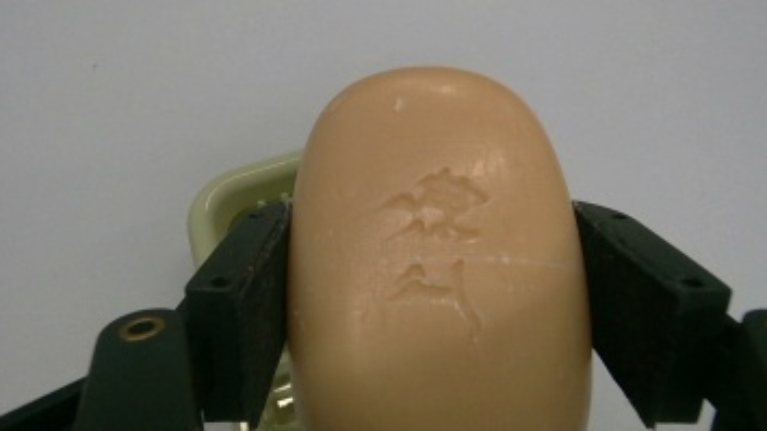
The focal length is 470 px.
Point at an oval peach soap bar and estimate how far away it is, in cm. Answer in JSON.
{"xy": [440, 343], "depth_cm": 7.1}
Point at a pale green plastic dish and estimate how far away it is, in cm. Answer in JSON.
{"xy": [252, 185], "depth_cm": 16.4}
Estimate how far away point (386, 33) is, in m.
0.247
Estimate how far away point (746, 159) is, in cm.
21.5
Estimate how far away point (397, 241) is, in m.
0.076
